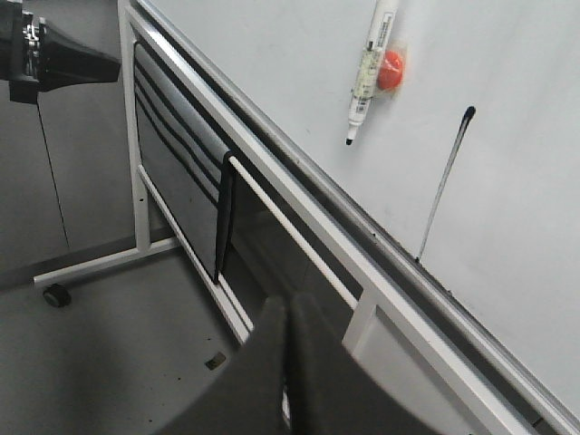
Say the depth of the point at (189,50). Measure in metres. It's 0.634 m away.
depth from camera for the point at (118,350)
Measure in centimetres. That's 110.6 cm.
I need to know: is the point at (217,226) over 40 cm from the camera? Yes
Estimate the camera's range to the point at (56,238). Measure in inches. 44.1 in.
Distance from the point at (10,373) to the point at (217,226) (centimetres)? Straight line: 70.8 cm.
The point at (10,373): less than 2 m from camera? Yes
